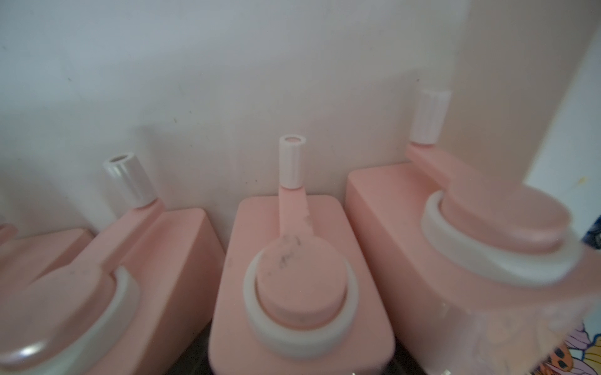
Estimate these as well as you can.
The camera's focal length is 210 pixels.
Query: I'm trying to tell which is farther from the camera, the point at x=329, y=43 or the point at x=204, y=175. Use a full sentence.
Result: When the point at x=329, y=43 and the point at x=204, y=175 are compared by camera distance, the farther is the point at x=204, y=175.
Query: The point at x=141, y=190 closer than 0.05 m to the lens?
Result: no
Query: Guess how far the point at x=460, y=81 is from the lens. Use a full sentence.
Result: The point at x=460, y=81 has a depth from the camera of 0.093 m.
